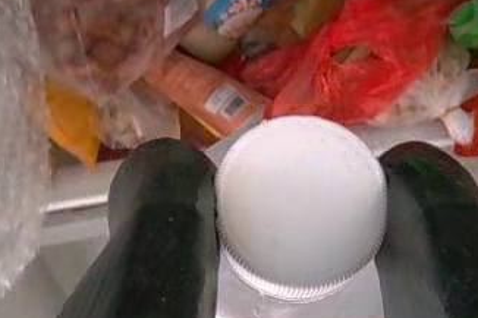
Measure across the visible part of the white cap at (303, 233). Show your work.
True size: about 2.9 cm
Opposite edges: (295, 118), (308, 300)
Apparent size = sqrt((308 - 295)^2 + (300 - 118)^2) = 182 px
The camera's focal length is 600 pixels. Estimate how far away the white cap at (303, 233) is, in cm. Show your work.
Distance from the camera = focal length * true size / apparent size = 600 * 2.9 / 182 = 9.6 cm
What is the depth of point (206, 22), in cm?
46.7
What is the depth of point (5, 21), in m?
0.262
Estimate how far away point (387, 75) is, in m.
0.443
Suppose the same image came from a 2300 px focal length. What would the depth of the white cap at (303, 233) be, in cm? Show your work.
Distance from the camera = focal length * true size / apparent size = 2300 * 2.9 / 182 = 36.6 cm
